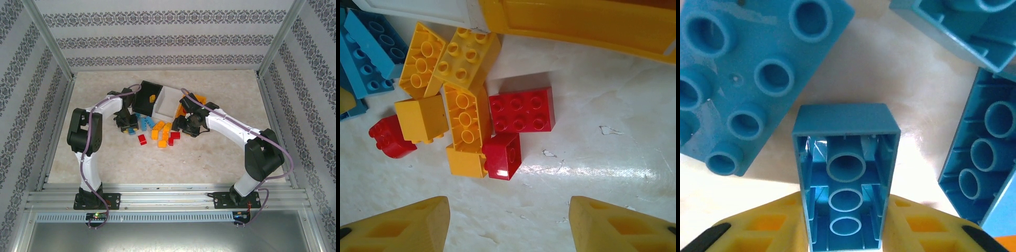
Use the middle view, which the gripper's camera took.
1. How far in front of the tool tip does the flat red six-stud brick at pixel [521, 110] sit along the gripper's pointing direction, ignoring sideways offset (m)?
0.081 metres in the pointing direction.
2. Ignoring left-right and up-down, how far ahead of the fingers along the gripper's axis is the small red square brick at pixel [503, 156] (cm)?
That'd be 7.0 centimetres.
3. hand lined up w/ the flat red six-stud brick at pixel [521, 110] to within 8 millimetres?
No.
